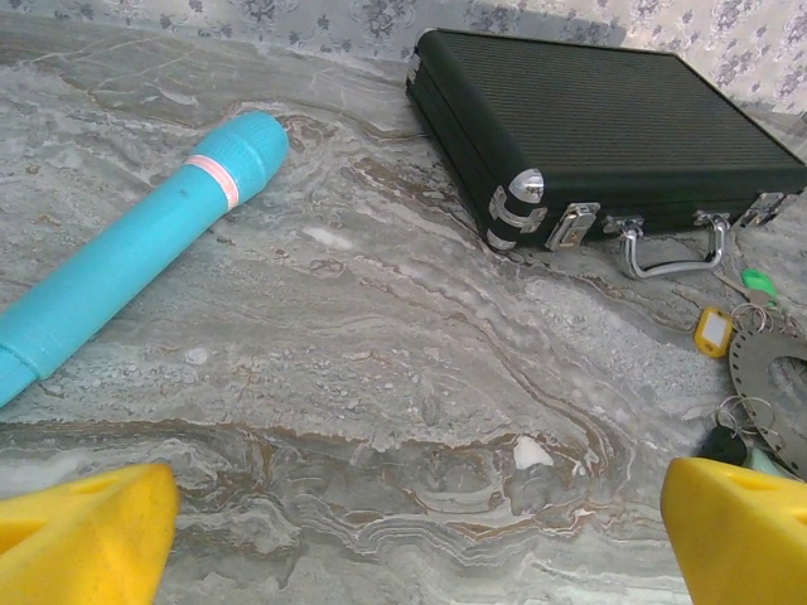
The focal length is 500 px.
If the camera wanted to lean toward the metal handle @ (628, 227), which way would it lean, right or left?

Right.

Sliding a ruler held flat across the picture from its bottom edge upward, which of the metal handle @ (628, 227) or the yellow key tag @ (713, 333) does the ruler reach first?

The yellow key tag.

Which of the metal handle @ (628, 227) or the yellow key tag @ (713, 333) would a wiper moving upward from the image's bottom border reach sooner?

The yellow key tag.

